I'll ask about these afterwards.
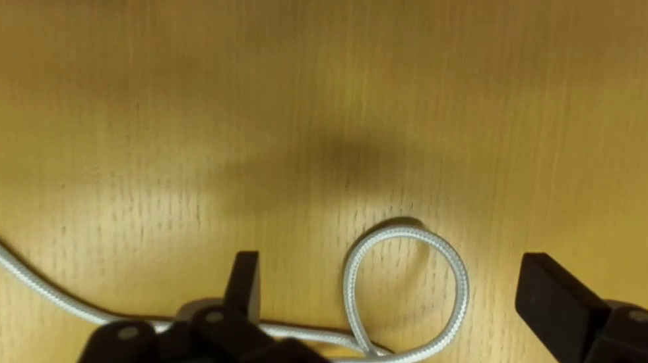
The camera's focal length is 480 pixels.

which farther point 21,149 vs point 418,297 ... point 418,297
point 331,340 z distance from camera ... 26.1cm
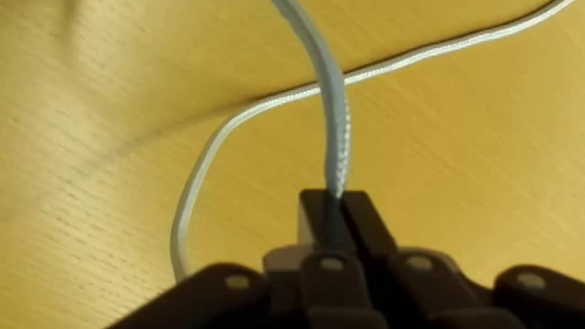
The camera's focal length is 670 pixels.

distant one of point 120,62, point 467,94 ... point 467,94
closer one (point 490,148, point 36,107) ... point 36,107
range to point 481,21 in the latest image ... 40.5cm
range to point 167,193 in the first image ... 24.0cm
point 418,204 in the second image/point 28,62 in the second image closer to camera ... point 28,62 in the second image
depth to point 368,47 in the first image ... 24.4cm
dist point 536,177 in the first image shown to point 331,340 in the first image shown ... 14.1cm
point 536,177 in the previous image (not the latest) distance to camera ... 26.5cm
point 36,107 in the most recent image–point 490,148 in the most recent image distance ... 28.5cm
